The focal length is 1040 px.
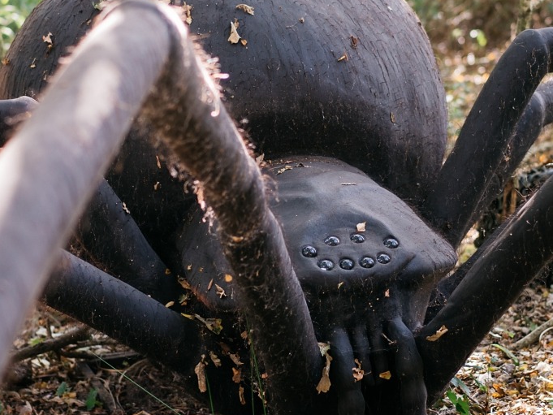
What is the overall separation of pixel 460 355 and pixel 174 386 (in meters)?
1.31

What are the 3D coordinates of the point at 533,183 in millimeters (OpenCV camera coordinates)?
(1128, -108, 4492)

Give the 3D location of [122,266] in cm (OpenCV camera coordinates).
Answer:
(-43, 17, 294)

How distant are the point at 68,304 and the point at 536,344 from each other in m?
1.93

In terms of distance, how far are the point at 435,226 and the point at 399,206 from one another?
8.6 inches

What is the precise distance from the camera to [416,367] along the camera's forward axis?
254cm

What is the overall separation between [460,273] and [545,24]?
7.34 m

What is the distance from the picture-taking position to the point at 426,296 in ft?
8.95

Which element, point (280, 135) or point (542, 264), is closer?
point (542, 264)

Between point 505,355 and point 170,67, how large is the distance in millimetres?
2471

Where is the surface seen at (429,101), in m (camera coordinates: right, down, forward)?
(0.50, -0.35, 3.35)

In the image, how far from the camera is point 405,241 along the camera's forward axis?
264 centimetres

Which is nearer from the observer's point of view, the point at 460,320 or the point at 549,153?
the point at 460,320

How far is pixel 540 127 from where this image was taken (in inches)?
129

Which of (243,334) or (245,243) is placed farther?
(243,334)

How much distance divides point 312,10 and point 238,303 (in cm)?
108

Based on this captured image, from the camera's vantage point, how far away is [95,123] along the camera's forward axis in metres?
1.18

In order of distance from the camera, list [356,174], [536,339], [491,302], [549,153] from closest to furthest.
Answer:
[491,302] → [356,174] → [536,339] → [549,153]

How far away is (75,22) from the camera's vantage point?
3.34m

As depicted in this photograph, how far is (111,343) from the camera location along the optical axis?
4.12 metres

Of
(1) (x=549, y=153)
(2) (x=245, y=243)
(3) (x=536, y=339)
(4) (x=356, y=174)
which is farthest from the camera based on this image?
(1) (x=549, y=153)

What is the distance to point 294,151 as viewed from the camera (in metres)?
3.07

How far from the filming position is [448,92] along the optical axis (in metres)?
8.96
